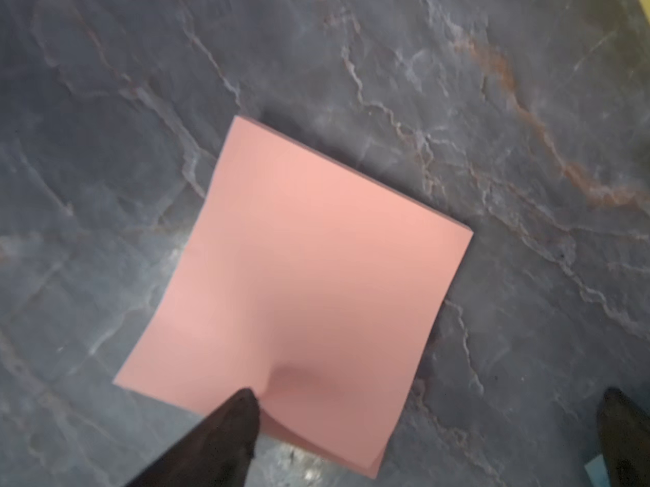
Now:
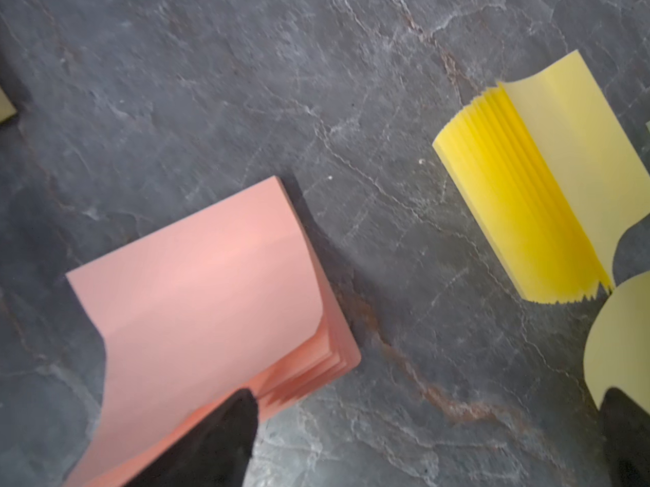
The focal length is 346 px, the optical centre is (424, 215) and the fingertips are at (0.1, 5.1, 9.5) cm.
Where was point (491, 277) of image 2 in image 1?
[641, 46]
